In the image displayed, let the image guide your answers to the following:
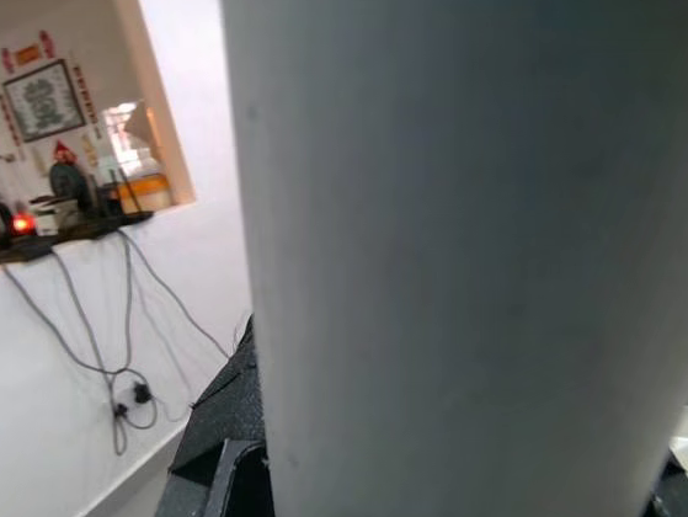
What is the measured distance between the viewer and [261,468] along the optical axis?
0.065 meters

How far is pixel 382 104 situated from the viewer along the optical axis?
0.038 metres

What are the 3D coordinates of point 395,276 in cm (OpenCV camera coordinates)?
(0.4, 0.2, 4.3)

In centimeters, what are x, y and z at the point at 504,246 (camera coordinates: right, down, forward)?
(1.3, -0.1, 4.0)

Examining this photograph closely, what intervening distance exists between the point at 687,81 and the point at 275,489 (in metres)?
0.061

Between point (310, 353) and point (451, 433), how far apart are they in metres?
0.016

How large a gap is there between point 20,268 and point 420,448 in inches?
53.61

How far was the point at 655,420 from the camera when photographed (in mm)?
52

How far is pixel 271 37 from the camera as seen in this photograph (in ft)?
0.136

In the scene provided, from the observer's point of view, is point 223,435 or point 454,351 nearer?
point 454,351

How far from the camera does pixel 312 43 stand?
0.128 feet

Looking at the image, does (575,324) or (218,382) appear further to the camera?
(218,382)

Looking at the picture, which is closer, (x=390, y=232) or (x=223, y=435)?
(x=390, y=232)

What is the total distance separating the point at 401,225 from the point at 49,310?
4.591 ft

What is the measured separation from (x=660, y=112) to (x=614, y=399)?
0.027 metres

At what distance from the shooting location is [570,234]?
39 mm

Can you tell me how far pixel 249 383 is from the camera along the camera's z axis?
0.240ft

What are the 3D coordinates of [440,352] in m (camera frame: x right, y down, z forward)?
(0.009, 0.008, 0.045)

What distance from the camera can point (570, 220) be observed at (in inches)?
1.52

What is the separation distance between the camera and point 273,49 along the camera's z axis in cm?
4.2

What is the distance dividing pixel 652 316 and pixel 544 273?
0.040 ft
